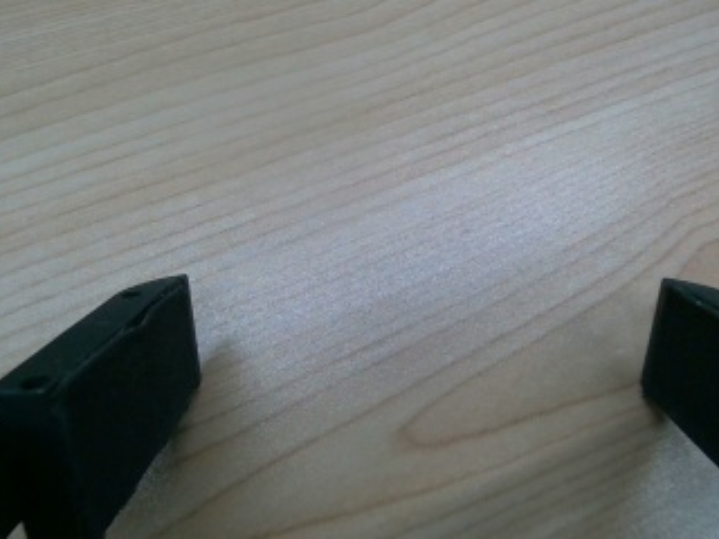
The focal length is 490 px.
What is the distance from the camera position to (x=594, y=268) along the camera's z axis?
10.7cm

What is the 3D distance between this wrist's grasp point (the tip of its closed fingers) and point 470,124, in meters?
0.050

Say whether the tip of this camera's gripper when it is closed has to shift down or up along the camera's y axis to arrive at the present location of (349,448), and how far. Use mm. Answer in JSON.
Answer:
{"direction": "down", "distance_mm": 26}

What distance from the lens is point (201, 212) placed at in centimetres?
11.5

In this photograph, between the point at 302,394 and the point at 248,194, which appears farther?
the point at 248,194

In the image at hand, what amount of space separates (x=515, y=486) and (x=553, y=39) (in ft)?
0.399

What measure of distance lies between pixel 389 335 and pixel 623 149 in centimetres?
7.8

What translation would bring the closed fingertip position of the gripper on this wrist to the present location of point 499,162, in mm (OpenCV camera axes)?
(22, -34, 7)

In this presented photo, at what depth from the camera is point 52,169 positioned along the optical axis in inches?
4.80

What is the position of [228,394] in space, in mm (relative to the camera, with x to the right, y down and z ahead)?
(-26, 25, 97)

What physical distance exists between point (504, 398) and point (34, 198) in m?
0.117

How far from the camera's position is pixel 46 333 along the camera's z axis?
0.338 feet

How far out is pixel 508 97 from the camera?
130 millimetres

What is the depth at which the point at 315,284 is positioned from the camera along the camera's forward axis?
0.107m

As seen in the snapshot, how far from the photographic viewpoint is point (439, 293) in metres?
0.105

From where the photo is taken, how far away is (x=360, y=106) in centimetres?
12.9

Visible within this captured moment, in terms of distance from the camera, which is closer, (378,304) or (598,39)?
(378,304)

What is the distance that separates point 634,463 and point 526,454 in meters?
0.020

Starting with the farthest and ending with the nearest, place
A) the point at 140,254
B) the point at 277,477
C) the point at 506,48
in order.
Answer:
the point at 506,48 → the point at 140,254 → the point at 277,477

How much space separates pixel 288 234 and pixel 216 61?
0.061 meters

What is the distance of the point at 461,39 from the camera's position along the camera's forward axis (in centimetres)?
14.0

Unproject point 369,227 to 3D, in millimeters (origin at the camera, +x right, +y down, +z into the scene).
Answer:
(2, -10, 113)

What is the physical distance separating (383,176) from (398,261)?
0.077 feet

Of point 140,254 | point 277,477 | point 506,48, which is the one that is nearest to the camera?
point 277,477

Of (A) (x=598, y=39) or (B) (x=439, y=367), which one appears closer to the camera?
(B) (x=439, y=367)

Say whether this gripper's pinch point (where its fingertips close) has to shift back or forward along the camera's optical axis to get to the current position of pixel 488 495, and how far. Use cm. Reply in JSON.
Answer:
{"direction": "back", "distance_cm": 2.6}

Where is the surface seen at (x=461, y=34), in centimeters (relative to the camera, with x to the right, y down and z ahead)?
(3.0, -6.8, 14.1)
